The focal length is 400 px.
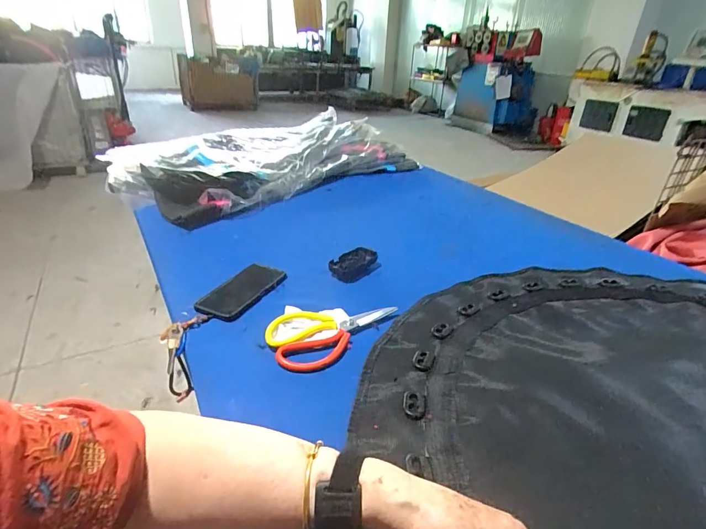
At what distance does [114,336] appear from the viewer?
5.936 ft

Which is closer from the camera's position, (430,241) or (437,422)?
(437,422)

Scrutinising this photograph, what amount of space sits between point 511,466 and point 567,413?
11.4cm

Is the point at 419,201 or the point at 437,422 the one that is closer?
the point at 437,422

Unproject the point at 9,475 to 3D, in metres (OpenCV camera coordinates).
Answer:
(-0.194, 0.119, 0.225)

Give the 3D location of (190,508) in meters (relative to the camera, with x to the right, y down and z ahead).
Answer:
(-0.122, 0.183, 0.300)

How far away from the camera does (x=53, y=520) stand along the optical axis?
243 millimetres

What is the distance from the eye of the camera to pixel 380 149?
149.9 centimetres

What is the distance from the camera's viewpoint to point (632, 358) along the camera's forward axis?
0.570 meters

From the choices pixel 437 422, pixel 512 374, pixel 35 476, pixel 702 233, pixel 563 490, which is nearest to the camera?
pixel 35 476

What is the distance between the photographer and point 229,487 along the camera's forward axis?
302 millimetres

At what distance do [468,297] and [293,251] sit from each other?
0.671m

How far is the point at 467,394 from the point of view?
1.662 ft

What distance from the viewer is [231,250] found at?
1.084 meters

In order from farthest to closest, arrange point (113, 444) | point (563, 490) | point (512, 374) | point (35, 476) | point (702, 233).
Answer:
point (702, 233), point (512, 374), point (563, 490), point (113, 444), point (35, 476)

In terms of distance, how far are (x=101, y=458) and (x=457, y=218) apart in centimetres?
108.3

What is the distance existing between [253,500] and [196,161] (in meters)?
1.083

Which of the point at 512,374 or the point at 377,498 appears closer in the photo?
the point at 377,498

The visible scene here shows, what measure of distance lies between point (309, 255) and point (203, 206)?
38.0cm

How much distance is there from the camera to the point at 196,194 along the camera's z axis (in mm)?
1013

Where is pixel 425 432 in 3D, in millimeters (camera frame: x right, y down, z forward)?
(82, 190, 452)

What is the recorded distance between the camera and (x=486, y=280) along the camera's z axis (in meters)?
0.781

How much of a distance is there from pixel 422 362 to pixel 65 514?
414 mm
